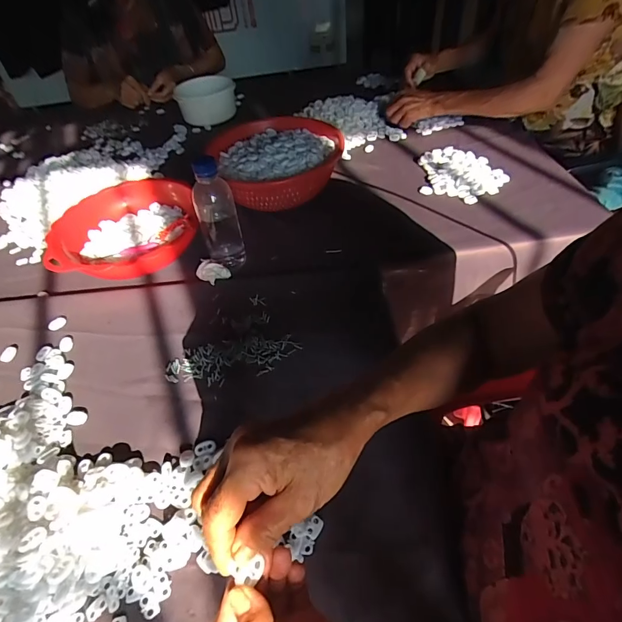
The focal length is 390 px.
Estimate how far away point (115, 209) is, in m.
0.624
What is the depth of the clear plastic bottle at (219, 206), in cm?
58.9
